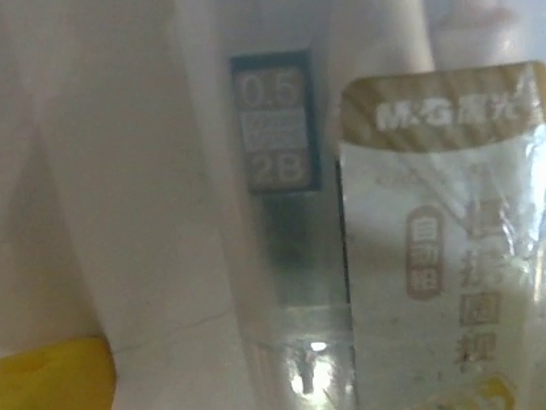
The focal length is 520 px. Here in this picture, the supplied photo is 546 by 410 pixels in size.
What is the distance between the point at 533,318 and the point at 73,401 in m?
0.07

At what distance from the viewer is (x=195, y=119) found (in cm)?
7.2

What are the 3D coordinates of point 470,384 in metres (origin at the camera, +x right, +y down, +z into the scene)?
(0.027, 0.024, 0.069)

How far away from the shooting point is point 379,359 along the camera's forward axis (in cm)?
6.9

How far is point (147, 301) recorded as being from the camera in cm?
8.9

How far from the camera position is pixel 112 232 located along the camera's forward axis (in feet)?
0.27

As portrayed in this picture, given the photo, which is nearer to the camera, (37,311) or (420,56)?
(420,56)

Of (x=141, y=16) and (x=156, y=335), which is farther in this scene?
(x=156, y=335)

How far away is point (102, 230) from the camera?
82mm

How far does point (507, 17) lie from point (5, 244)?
0.262 feet

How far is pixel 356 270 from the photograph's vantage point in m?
0.06

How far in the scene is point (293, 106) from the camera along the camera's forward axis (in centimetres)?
6.0

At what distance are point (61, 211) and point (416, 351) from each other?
5.6cm

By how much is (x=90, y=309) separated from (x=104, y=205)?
2.1 cm

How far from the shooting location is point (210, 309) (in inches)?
3.52

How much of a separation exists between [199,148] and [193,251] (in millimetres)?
18

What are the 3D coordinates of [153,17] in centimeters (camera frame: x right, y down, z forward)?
(-1.5, -2.4, 6.6)

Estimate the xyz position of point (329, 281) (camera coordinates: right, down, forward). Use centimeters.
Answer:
(0.7, 1.0, 6.6)

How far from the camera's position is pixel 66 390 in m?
0.08

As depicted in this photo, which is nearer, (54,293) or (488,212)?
(488,212)

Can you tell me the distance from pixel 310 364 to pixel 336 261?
0.02 metres
